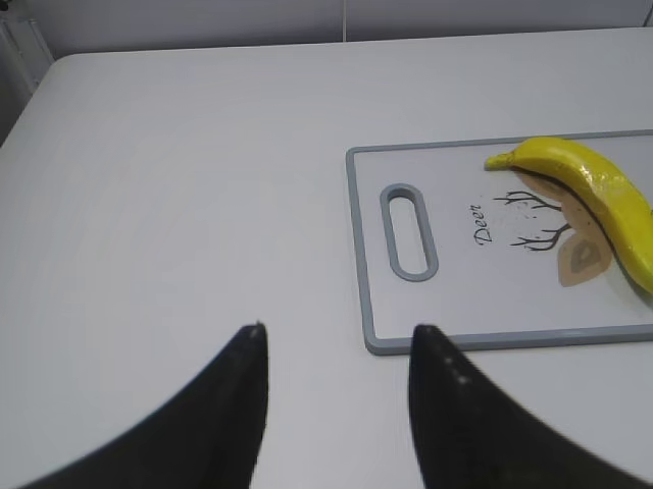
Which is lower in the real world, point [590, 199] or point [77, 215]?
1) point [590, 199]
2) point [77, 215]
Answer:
2) point [77, 215]
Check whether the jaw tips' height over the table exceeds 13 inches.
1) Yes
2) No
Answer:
2) No
